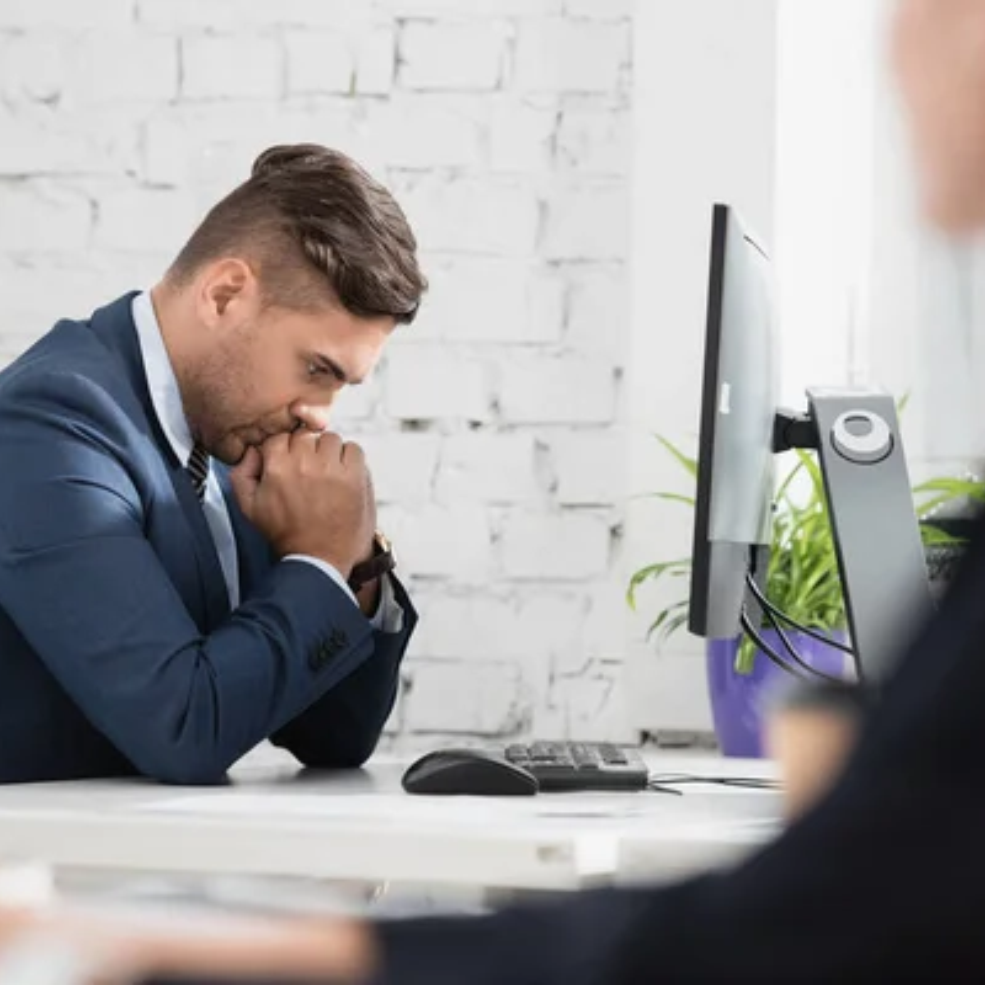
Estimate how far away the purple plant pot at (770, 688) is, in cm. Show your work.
Endpoints: (705, 667), (851, 667)
Physical span ≈ 15.5 cm
Apparent span = 851 - 705 = 146 px
Focal length ≈ 3580 px
Depth = focal length × physical span / apparent span = 3580 × 15.5 / 146 = 380.1 cm
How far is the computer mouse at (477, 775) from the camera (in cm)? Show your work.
Endpoints: (401, 778), (537, 780)
Physical span ≈ 11.5 cm
Apparent span = √((537 - 401)² + (780 - 778)²) = 136 px
Depth = focal length × physical span / apparent span = 3580 × 11.5 / 136 = 302.7 cm
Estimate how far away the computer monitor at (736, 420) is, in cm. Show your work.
Endpoints: (734, 212), (709, 639)
Physical span ≈ 36.6 cm
Apparent span = √((734 - 709)² + (639 - 212)²) = 428 px
Depth = focal length × physical span / apparent span = 3580 × 36.6 / 428 = 306.1 cm
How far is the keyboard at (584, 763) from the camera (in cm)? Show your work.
Endpoints: (506, 760), (643, 760)
Physical span ≈ 11.9 cm
Apparent span = 643 - 506 = 137 px
Depth = focal length × physical span / apparent span = 3580 × 11.9 / 137 = 311.0 cm
